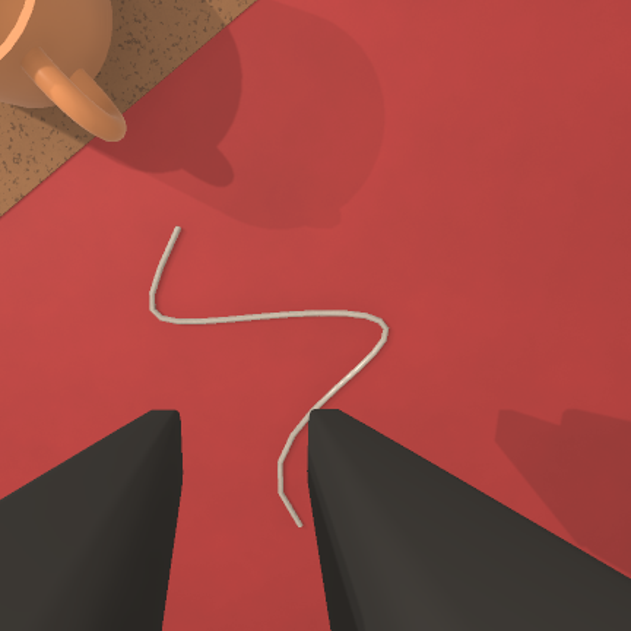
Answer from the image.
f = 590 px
What's the depth to pixel [146, 355]?
[A] 106.8 centimetres [B] 195.5 centimetres [C] 58.4 centimetres [D] 31.9 centimetres
=> [D]
What's the depth to pixel [447, 102]?
[A] 58.8 centimetres [B] 27.5 centimetres
=> [B]
What's the depth to pixel [348, 197]?
[A] 13.2 centimetres [B] 29.0 centimetres
=> [B]
For alignment with pixel [348, 197], is a left correction of the hand required?
[A] No [B] Yes
=> [A]
how far to strafe and how far to raise or lower to aim at pixel [447, 102]
[A] left 9.5 centimetres; down 7.8 centimetres [B] right 9.5 centimetres; down 7.8 centimetres [C] left 9.5 centimetres; up 7.8 centimetres [D] right 9.5 centimetres; up 7.8 centimetres
=> [D]
Please check if the fingers are aligned to pixel [146, 355] within 3 centimetres.
[A] No [B] Yes
=> [A]
